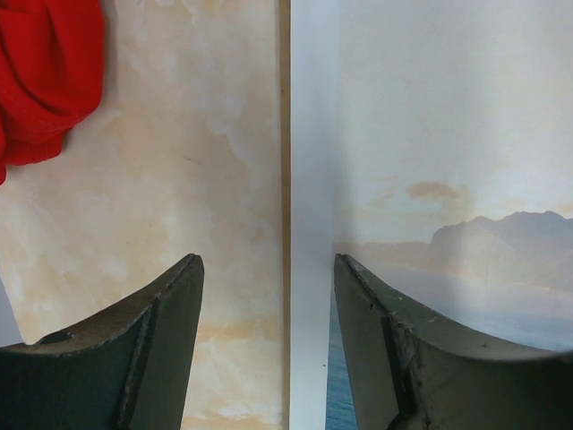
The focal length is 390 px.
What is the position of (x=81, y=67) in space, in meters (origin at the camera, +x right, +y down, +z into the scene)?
(-0.082, -0.059, 0.150)

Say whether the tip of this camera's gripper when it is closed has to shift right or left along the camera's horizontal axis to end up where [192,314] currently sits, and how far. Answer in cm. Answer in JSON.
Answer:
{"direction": "left", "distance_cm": 2.5}

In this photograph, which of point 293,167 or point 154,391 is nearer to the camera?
point 154,391

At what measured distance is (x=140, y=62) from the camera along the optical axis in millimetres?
165

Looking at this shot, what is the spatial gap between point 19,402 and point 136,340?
31 millimetres

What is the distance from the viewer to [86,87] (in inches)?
5.99

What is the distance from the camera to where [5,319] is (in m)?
0.230

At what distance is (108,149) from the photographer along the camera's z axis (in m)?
0.179

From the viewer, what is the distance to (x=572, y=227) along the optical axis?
131 mm

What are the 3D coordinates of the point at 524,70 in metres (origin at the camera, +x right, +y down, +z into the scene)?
(0.076, -0.046, 0.126)

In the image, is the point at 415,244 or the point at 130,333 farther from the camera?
the point at 415,244

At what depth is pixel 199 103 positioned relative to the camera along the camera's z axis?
161 mm

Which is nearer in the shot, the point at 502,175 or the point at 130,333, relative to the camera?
the point at 130,333

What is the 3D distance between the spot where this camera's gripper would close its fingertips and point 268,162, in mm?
42

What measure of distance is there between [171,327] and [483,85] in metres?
0.123

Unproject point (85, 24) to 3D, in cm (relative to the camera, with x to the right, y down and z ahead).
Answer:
(-7.9, -7.5, 14.7)

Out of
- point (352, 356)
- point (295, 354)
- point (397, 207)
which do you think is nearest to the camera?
point (352, 356)

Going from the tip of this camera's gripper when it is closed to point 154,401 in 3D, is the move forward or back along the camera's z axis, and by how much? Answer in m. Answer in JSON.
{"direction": "back", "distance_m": 0.062}

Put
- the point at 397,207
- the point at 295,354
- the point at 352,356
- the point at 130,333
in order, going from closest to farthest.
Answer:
the point at 130,333, the point at 352,356, the point at 397,207, the point at 295,354

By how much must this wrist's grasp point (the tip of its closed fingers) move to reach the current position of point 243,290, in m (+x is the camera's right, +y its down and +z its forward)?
(-0.013, 0.015, 0.025)

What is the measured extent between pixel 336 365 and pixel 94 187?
14.2 cm

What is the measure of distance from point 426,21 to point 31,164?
19.6cm

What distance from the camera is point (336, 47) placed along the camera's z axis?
0.460 ft

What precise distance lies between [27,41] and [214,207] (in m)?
0.093

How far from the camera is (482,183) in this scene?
13.6cm

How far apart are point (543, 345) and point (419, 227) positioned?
6.1 centimetres

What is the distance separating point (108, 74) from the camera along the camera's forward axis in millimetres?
171
